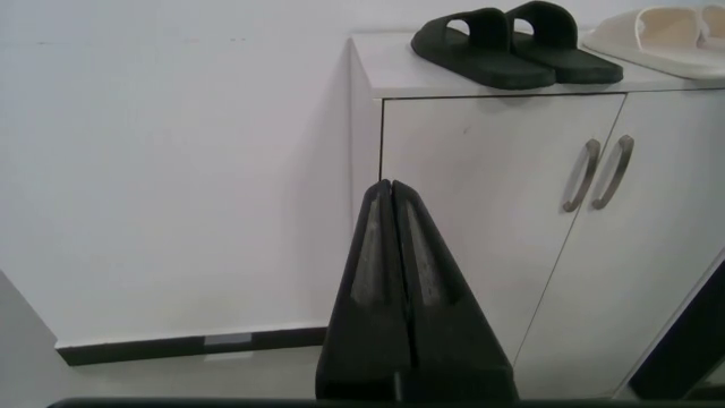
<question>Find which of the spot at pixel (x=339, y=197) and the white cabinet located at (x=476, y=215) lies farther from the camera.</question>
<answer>My answer is the spot at pixel (x=339, y=197).</answer>
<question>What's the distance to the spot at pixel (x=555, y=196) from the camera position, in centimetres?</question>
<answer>Approximately 49.3cm.</answer>
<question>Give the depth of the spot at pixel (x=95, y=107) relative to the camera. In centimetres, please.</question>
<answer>It's about 53.5cm away.</answer>
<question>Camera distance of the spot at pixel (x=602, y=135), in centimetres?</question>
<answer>Around 45.0cm.</answer>
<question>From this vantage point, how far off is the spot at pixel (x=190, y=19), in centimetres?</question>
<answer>Roughly 48.8cm from the viewpoint.</answer>
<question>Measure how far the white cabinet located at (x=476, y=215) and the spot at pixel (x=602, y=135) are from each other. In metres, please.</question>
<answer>About 0.179m, straight-line.</answer>
